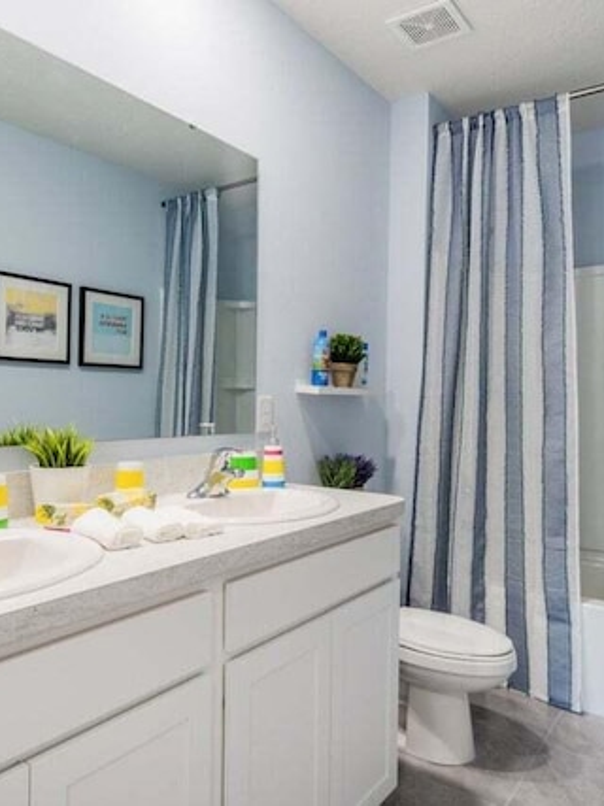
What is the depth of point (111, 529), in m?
1.105
